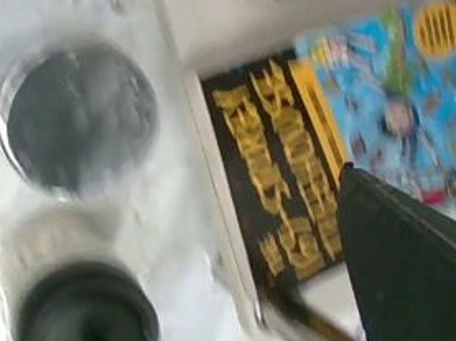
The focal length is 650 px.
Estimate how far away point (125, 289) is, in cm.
28.5
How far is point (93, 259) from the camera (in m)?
0.297
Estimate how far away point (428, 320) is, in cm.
9.8
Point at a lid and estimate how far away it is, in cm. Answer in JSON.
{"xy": [86, 335], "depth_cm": 27.5}
